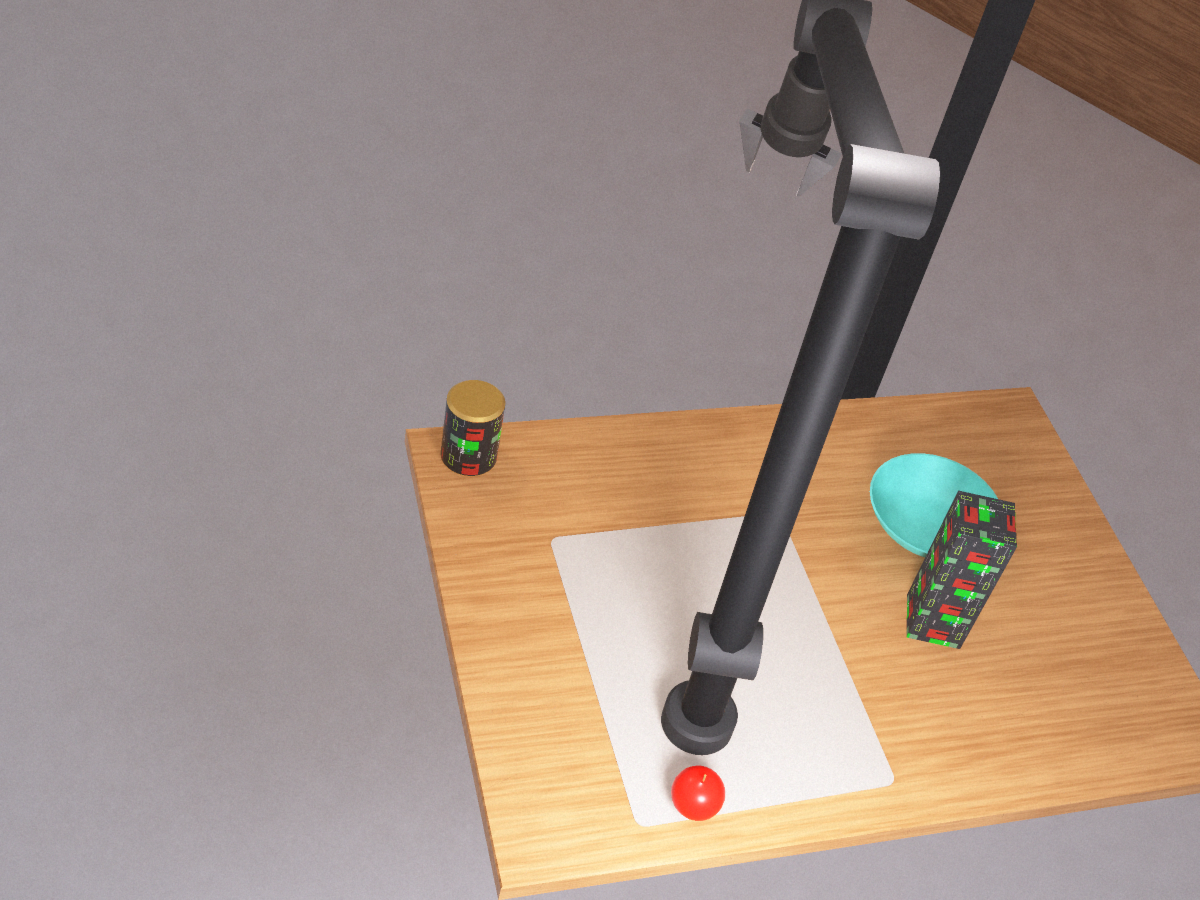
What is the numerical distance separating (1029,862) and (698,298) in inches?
61.17

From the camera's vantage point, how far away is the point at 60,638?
9.194 ft

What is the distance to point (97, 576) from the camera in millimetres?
2907

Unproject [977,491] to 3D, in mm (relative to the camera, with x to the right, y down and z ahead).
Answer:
(506, 56, 2053)

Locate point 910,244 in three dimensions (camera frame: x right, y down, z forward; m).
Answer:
(0.607, -0.401, 2.991)

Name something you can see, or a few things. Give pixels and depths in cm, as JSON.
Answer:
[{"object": "box", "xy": [961, 569], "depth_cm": 180.3}, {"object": "can", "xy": [472, 427], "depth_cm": 190.7}]

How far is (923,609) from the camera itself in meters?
1.86

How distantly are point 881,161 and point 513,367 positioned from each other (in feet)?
7.54

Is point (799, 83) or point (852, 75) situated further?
point (799, 83)

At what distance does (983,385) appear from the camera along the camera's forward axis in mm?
3666

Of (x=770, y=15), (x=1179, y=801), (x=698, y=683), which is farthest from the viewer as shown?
(x=770, y=15)

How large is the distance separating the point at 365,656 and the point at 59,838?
2.041 ft

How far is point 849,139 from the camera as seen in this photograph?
1.30m

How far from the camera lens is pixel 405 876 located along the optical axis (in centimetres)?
259.1

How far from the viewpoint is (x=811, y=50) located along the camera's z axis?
5.405ft

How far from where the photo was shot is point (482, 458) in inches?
76.95

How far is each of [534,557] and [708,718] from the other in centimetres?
32.3

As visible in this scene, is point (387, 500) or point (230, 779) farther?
point (387, 500)
